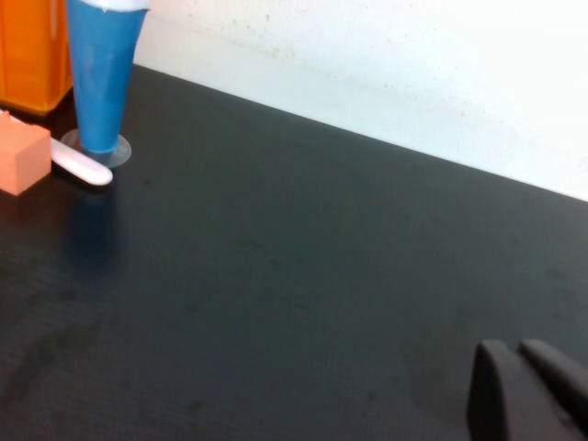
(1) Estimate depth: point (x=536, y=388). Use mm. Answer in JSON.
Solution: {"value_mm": 94}
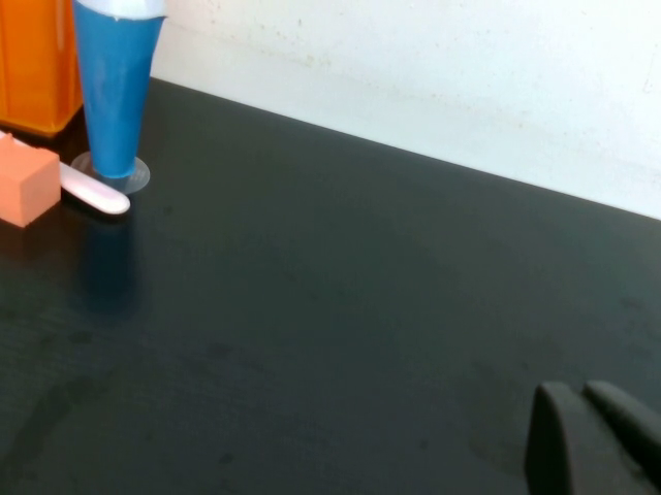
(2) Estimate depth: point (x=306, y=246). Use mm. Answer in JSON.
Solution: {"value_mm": 457}
